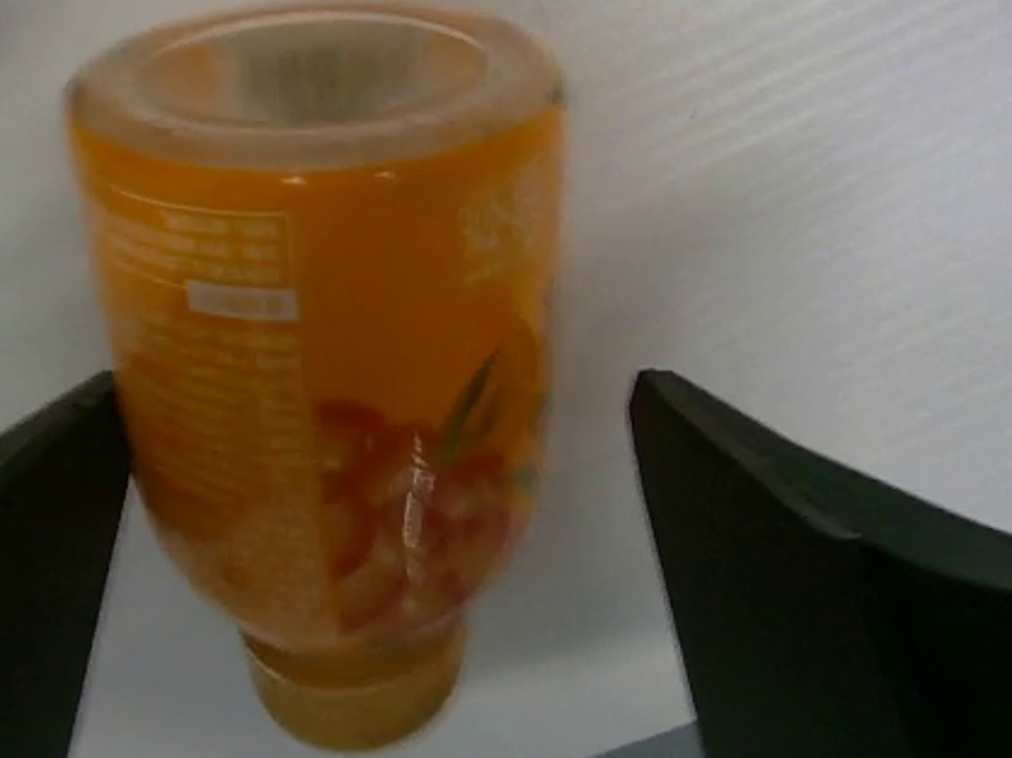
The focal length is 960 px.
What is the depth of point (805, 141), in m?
0.158
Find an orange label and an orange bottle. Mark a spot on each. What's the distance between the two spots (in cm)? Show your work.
Orange label: pixel (330, 357), depth: about 10.7 cm
Orange bottle: pixel (320, 182), depth: about 9.9 cm
Gap in the image plane: about 1.9 cm
Depth gap = 10.7 - 9.9 = 0.8 cm
Total distance = sqrt(gap in the image plane^2 + depth gap^2) = sqrt(1.9^2 + 0.8^2) = 2.1 cm
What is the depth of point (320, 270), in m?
0.103
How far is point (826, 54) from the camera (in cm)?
15.4
